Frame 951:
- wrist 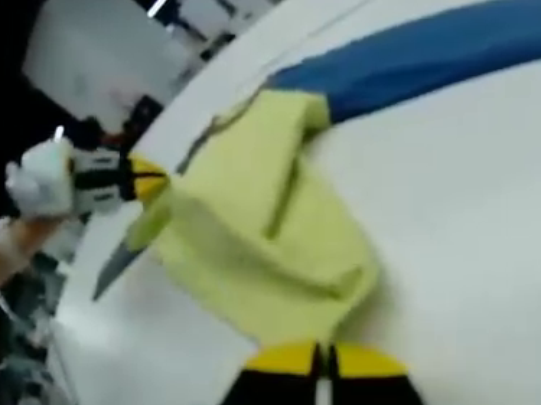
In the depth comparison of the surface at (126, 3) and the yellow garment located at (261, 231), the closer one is the yellow garment located at (261, 231).
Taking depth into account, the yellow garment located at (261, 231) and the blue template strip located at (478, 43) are 20.9 cm apart.
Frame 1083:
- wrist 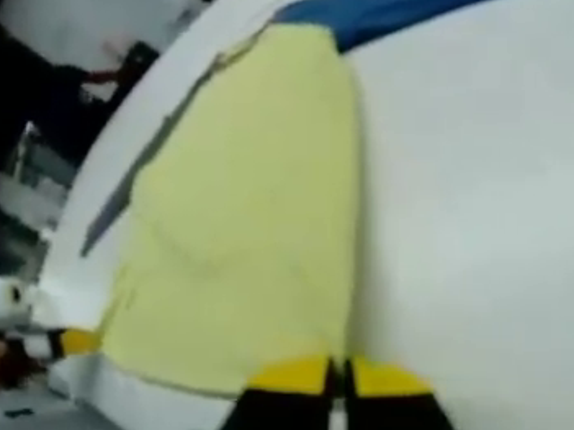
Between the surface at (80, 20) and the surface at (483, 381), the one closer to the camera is the surface at (483, 381).
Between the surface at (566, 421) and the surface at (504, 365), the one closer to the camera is the surface at (566, 421).
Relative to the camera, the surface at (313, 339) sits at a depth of 13.9 cm.
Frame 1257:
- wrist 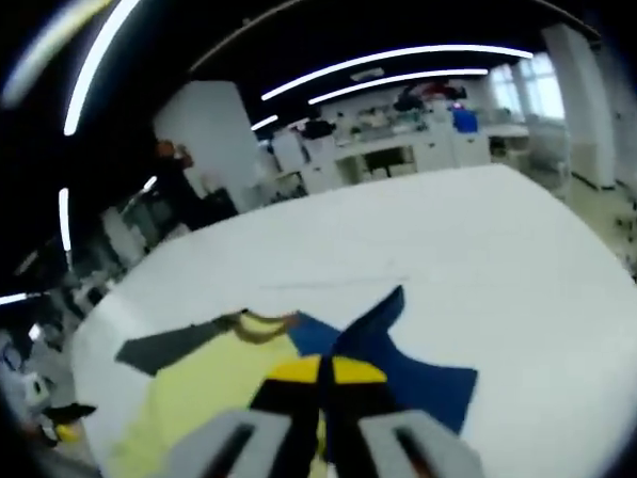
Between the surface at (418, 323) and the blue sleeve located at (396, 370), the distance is 8.2 cm.
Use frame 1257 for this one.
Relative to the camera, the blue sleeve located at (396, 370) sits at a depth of 18.2 cm.
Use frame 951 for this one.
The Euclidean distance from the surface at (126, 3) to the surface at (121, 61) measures 95.0 cm.
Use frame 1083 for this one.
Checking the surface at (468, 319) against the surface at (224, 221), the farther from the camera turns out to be the surface at (224, 221).
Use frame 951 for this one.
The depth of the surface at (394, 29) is 25.2 cm.
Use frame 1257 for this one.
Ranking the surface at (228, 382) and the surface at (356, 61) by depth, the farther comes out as the surface at (356, 61).
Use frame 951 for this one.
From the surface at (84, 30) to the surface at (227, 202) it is 308.7 cm.
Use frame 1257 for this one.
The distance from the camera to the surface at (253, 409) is 5.8 cm.
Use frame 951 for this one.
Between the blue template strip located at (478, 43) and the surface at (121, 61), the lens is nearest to the blue template strip located at (478, 43).
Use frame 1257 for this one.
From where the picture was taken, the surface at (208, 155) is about 246.9 cm away.
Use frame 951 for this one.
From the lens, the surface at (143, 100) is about 258.1 cm away.
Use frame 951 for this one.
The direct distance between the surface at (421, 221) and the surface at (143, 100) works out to 293.3 cm.
